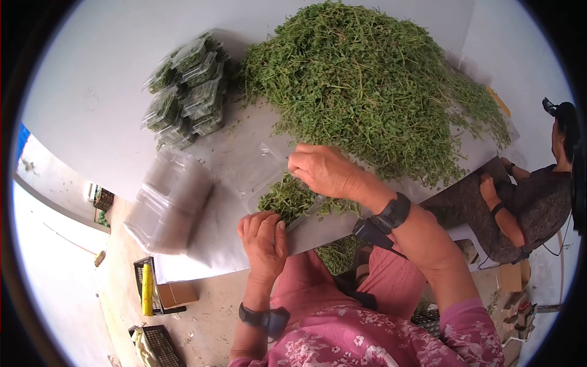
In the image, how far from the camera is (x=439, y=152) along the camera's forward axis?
14.72 inches

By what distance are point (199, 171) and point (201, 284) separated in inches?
45.75

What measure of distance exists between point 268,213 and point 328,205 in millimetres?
127

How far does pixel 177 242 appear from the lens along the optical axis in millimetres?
352

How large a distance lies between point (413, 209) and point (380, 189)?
0.063 m

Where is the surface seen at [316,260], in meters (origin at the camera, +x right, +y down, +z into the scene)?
(0.049, 0.223, 0.554)

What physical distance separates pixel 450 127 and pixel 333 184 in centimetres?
49.0

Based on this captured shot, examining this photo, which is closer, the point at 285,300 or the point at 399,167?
the point at 399,167

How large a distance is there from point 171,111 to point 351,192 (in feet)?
1.763

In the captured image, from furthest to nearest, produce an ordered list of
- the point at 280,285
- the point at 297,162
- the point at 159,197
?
the point at 280,285 → the point at 159,197 → the point at 297,162

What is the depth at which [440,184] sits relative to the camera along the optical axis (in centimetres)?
36.6

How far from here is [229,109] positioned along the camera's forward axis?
22.61 inches

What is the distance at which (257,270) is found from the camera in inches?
11.84

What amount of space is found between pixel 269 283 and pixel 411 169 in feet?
1.280

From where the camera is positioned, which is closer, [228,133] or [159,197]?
[159,197]

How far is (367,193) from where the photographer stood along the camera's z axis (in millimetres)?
259

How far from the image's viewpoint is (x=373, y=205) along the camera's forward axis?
259 millimetres

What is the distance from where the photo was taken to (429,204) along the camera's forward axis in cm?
76.8

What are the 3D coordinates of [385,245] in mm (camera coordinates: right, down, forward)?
(142, 93, 280)

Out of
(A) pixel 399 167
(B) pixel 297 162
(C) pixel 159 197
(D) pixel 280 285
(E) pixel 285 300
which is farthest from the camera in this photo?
(D) pixel 280 285

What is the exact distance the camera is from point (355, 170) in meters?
0.271

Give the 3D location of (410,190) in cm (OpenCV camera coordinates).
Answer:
(24.9, 0.3, 37.4)
